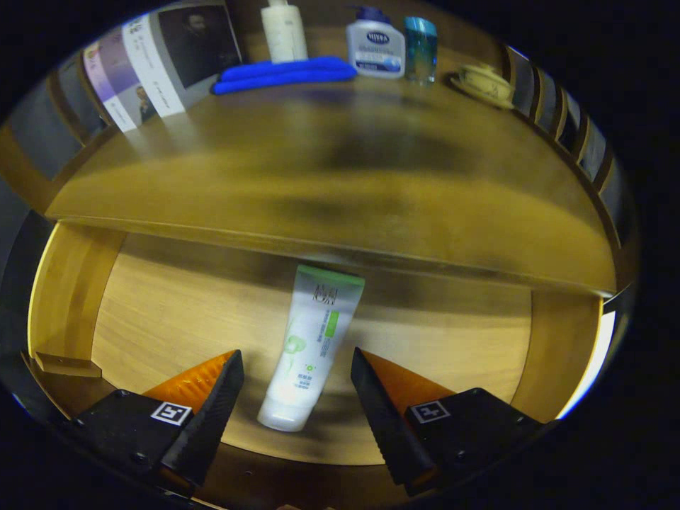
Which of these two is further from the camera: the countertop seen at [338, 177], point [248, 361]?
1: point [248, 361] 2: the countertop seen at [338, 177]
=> 1
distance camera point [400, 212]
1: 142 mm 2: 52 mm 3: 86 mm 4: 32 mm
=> 3
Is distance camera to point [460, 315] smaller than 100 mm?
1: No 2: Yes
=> 1
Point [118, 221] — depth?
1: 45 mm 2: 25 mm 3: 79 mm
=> 3
